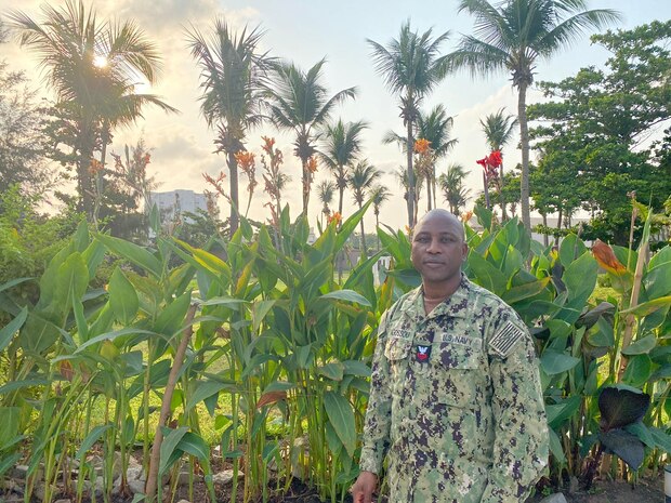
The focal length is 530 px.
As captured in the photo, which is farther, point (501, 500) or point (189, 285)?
point (189, 285)

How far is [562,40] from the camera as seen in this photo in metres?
18.8

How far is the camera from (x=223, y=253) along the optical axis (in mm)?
2393

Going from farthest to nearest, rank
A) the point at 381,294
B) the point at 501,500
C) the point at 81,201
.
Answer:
the point at 81,201
the point at 381,294
the point at 501,500

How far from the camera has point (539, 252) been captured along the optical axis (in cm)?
287

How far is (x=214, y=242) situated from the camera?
7.73ft

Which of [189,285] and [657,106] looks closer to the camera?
[189,285]

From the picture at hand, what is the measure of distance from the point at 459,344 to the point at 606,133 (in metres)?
22.3

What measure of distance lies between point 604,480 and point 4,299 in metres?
2.90

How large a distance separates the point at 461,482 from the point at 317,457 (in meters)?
1.04

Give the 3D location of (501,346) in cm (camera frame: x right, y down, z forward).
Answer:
(42, 24, 134)

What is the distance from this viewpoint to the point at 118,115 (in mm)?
14641

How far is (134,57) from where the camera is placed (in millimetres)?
14219

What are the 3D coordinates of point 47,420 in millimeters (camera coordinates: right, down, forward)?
(-1136, 665, 2105)

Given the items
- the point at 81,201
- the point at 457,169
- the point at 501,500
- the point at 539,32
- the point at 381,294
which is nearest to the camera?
the point at 501,500

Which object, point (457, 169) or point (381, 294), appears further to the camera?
point (457, 169)

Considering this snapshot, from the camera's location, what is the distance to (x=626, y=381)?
2.43 metres

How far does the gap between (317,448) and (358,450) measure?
0.59 feet

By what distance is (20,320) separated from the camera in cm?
203

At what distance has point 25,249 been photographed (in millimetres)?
2322

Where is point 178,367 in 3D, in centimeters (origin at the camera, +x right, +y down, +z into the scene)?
(-58, 42, 195)

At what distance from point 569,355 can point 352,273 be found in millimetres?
980

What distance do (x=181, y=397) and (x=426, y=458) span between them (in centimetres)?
127
